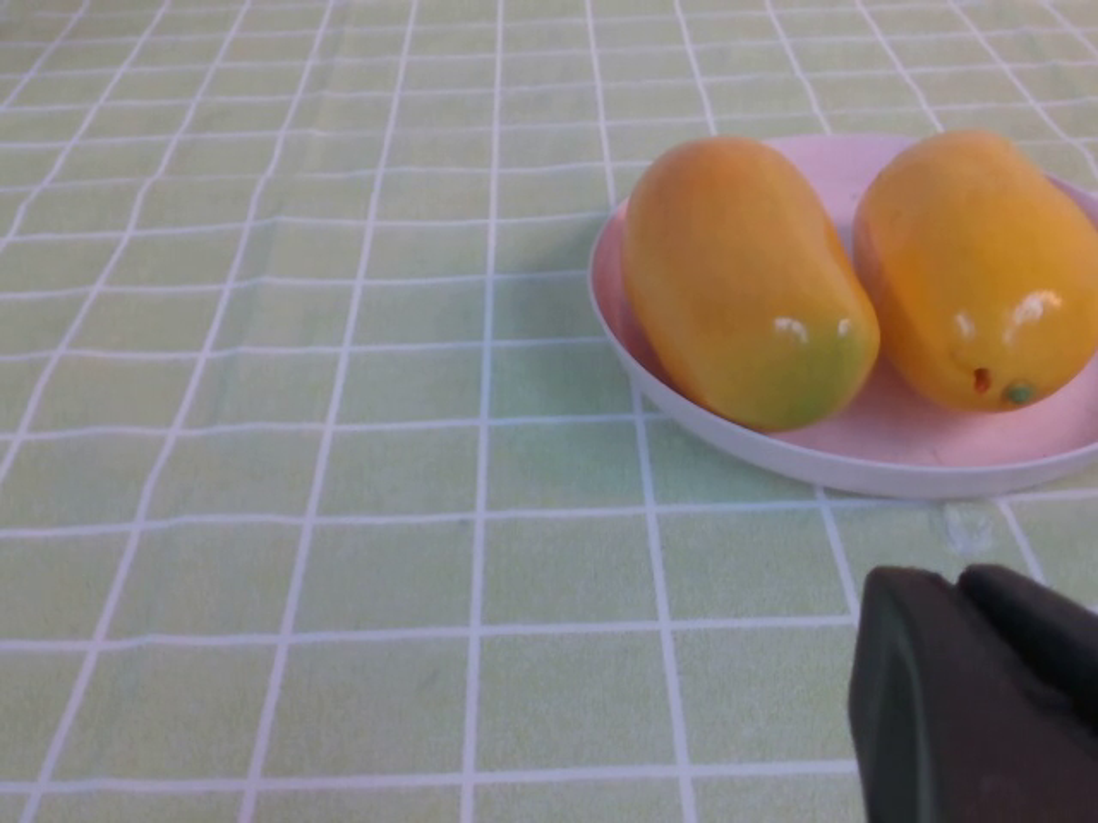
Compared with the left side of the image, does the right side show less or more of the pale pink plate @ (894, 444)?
More.
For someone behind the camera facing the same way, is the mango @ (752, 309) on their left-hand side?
No.
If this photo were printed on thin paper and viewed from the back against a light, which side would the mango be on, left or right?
Left.
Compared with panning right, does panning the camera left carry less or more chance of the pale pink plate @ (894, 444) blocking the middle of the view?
Less.
